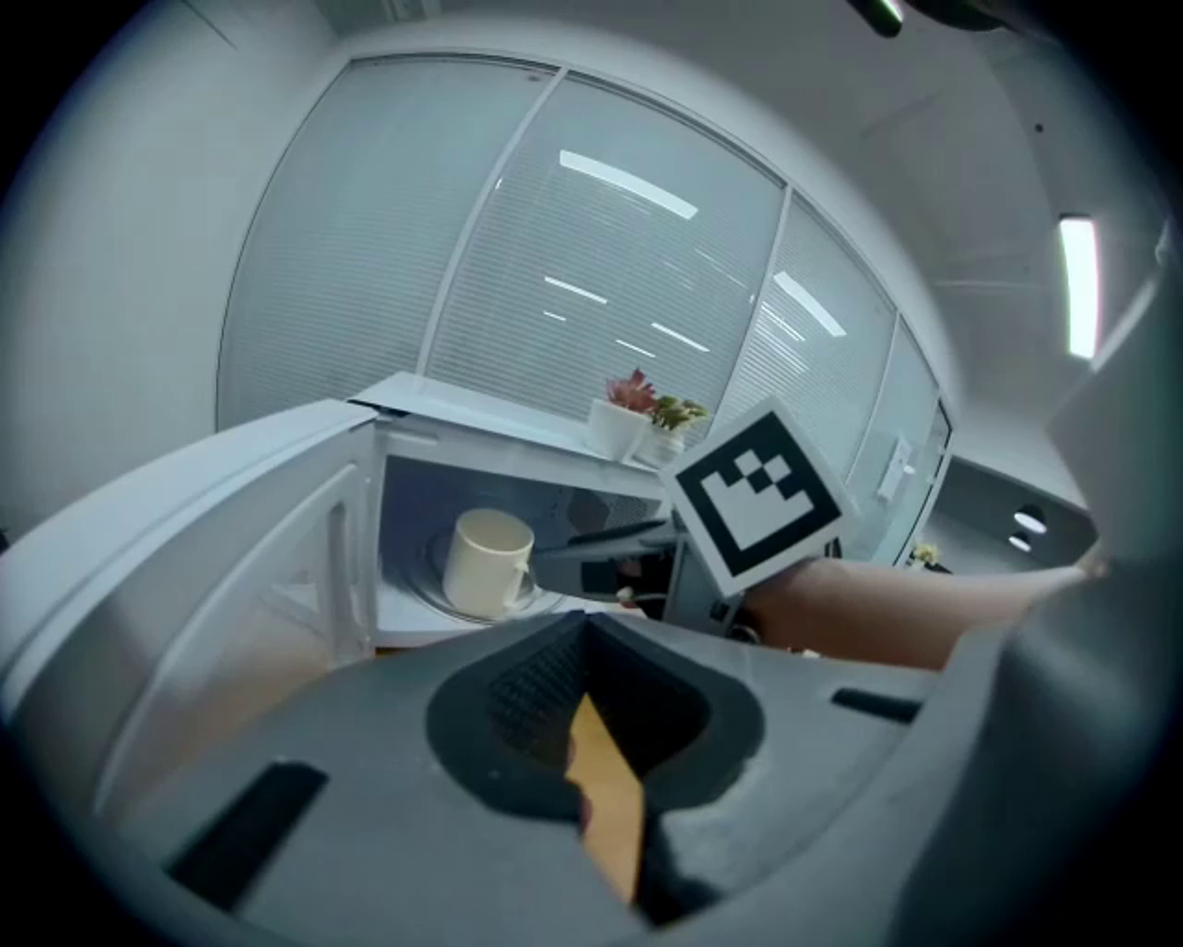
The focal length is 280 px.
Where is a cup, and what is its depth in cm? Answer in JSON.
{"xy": [470, 583], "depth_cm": 25.2}
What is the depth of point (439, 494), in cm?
44.1
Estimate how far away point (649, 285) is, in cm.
86.7
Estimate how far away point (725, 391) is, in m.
1.033
